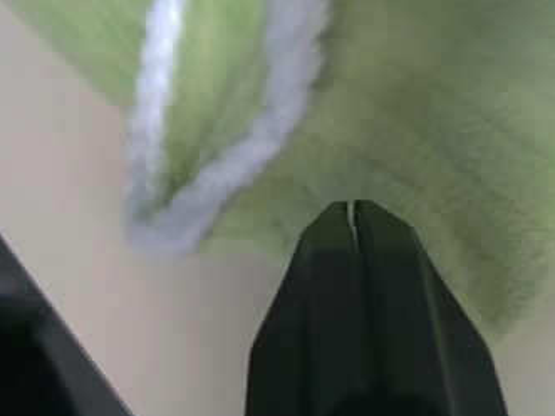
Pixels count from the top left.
Operator: Could you estimate how far the spot at (222, 192) is from the camera? I need it in metres.
Robot: approx. 0.19m
Operator: What's the range from the camera to the cloth at pixel (492, 104)? I need it in metres.
Robot: approx. 0.17m
Operator: Is the camera more than 0.072m away from the spot at (522, 54)?
Robot: yes
Operator: Checking: how far is the spot at (66, 235) from my camera right now? I need it in metres.
Robot: approx. 0.23m
Operator: Tell me the distance from the viewpoint to the spot at (316, 168). I need it in metres.
Robot: approx. 0.19m
Operator: does the spot at (440, 183) exceed 0.36m in distance from the camera
Robot: no
Operator: is the spot at (267, 86) further away than 0.34m from cam
Robot: no
